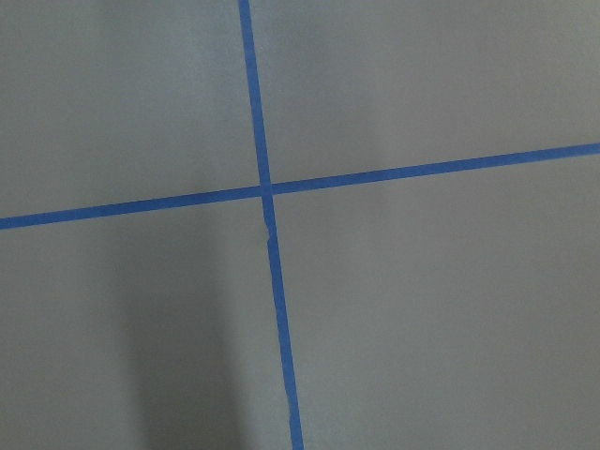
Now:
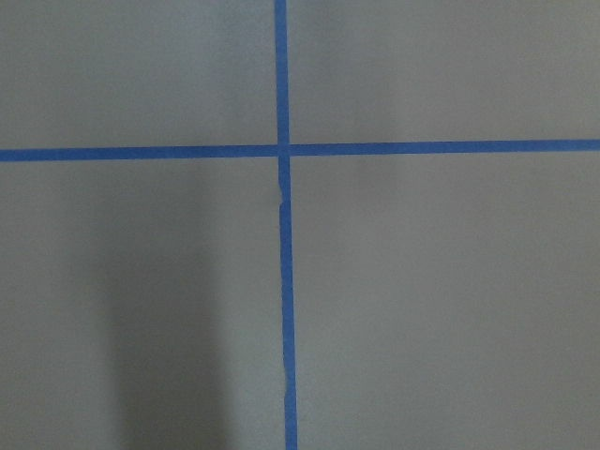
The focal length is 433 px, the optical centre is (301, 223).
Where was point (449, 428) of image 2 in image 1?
[450, 438]
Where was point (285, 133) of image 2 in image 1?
[266, 174]
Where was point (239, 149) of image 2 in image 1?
[225, 193]
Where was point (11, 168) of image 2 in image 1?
[22, 231]
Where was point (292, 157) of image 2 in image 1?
[274, 196]
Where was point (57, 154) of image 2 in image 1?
[62, 215]
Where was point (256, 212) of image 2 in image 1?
[246, 249]
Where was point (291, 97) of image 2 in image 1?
[268, 141]
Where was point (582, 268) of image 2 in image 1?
[559, 271]
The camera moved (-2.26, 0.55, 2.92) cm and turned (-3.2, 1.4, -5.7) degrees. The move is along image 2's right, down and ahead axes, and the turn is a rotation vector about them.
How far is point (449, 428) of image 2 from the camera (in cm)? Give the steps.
Same point in image 1: (450, 438)
Lens distortion: small
With the camera's turn undone = (450, 438) rotated by (3.2, -1.4, 5.7) degrees = (414, 420)
Parallax in x = 414 - 449 = -35 px
Pixels from centre = 414 - 301 = 113 px
Depth = (focal length * move right - pixels from centre * move ahead) / parallax = (433 * (-2.26) - 113 * 2.92) / (-35) = (-978.58 - 329.96) / (-35) = -1308.54 / (-35) = 37.4 cm
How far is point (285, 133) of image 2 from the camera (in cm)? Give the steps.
Same point in image 1: (266, 174)
Lens distortion: small
With the camera's turn undone = (266, 174) rotated by (3.2, -1.4, 5.7) degrees = (261, 145)
Parallax in x = 261 - 285 = -24 px
Pixels from centre = 261 - 301 = -40 px
Depth = (focal length * move right - pixels from centre * move ahead) / parallax = (433 * (-2.26) - (-40) * 2.92) / (-24) = (-978.58 - (-116.8)) / (-24) = -861.78 / (-24) = 35.9 cm
